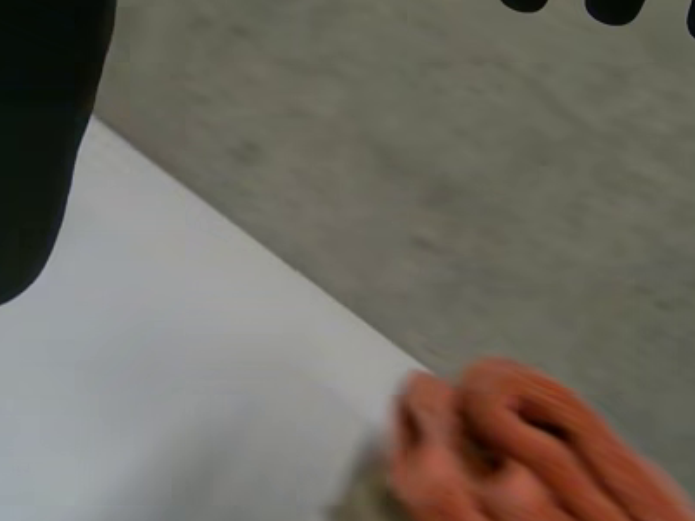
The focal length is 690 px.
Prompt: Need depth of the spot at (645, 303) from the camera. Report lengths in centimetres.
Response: Its depth is about 68.0 centimetres.

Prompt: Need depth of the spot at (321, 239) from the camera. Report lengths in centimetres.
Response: Its depth is about 73.0 centimetres.

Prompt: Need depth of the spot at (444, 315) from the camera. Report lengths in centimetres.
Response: Its depth is about 72.5 centimetres.

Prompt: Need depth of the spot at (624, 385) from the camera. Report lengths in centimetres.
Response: Its depth is about 70.6 centimetres.

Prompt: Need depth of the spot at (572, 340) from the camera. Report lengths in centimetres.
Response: Its depth is about 70.5 centimetres.

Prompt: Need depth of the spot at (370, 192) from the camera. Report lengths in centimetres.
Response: Its depth is about 70.7 centimetres.

